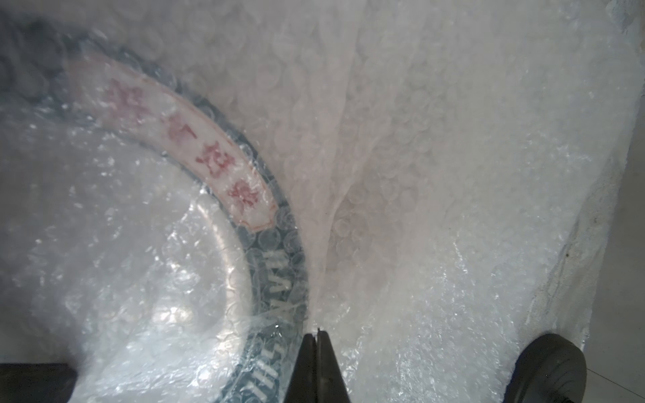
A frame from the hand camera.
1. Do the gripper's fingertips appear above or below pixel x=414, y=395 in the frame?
above
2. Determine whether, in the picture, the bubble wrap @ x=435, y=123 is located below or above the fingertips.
above
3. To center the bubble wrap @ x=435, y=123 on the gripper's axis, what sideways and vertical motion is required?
right by 2.9 in and up by 2.7 in
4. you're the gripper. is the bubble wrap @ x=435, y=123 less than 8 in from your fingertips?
yes
